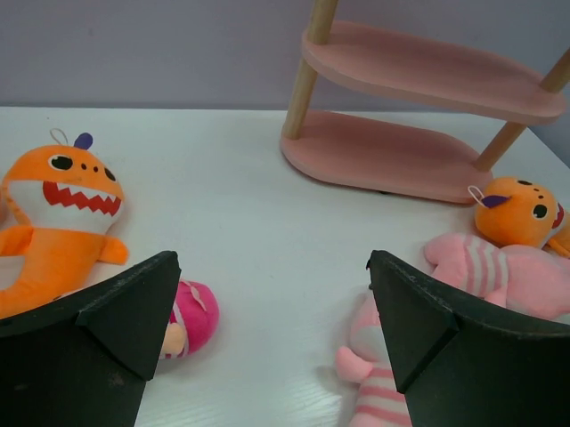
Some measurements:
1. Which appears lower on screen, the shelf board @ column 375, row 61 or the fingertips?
The fingertips.
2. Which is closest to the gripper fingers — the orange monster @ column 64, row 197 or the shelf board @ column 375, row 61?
orange monster
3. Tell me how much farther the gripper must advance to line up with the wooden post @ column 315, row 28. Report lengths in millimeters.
394
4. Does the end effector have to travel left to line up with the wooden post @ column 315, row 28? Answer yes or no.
No.
